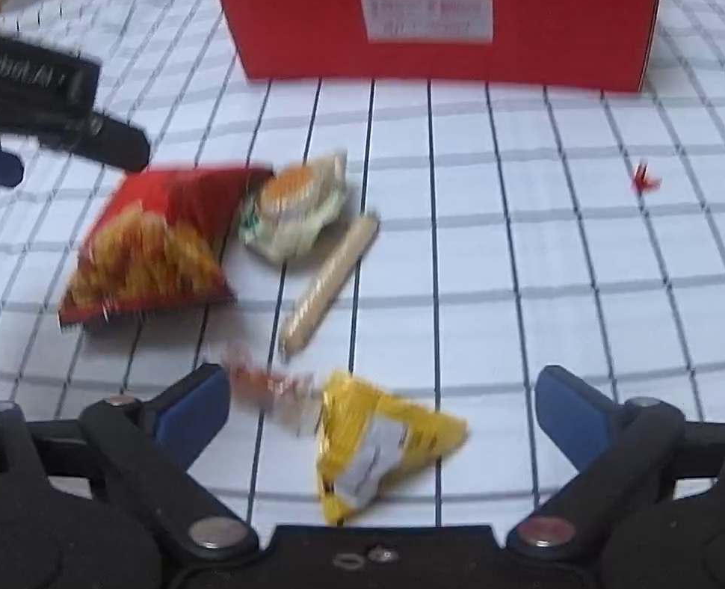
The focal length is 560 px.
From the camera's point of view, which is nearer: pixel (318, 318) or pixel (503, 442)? pixel (503, 442)
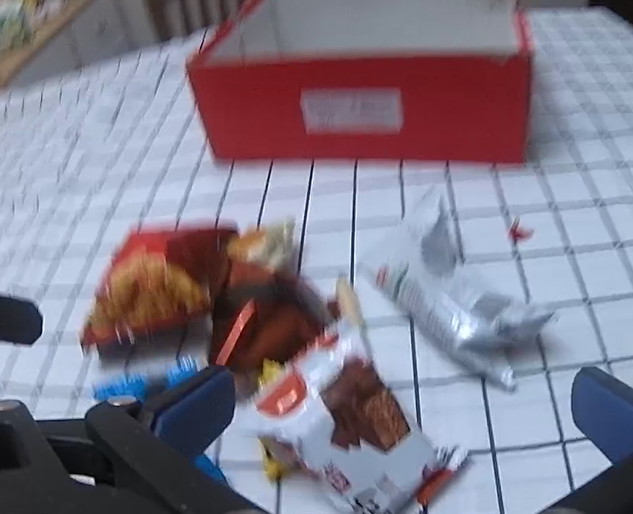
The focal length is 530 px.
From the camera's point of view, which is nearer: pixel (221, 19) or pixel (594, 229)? pixel (594, 229)
